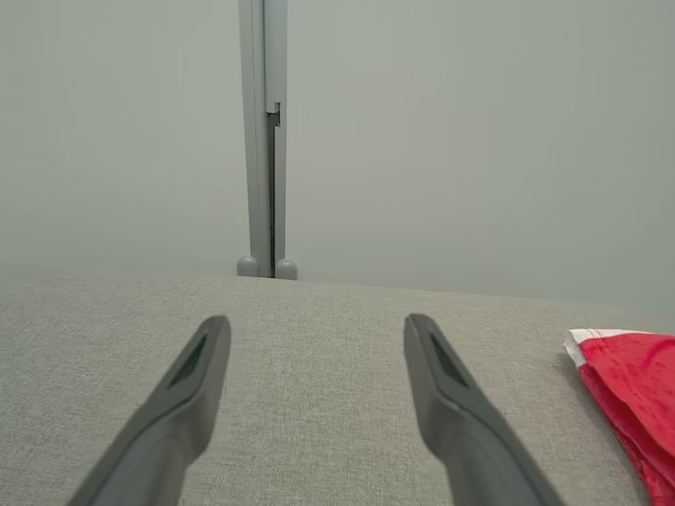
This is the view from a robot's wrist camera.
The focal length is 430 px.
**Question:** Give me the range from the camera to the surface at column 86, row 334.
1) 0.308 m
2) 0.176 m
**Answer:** 1) 0.308 m

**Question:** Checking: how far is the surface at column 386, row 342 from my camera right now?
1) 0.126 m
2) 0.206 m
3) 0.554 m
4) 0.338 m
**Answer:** 4) 0.338 m

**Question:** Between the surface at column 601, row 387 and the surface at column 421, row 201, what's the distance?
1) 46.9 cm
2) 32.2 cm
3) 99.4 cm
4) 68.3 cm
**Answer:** 1) 46.9 cm

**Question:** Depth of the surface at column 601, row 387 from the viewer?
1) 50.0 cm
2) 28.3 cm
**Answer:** 2) 28.3 cm

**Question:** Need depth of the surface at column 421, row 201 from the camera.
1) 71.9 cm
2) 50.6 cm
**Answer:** 1) 71.9 cm

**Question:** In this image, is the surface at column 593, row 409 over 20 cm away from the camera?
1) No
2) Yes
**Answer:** 2) Yes

